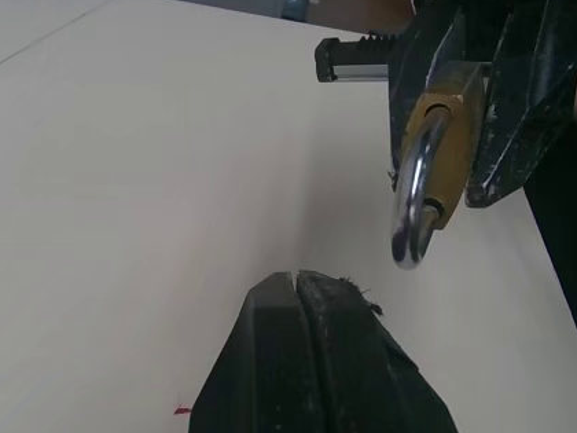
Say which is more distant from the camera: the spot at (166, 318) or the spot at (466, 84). the spot at (166, 318)
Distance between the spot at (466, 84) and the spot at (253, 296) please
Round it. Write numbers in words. five centimetres
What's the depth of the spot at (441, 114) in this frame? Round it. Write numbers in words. ten centimetres
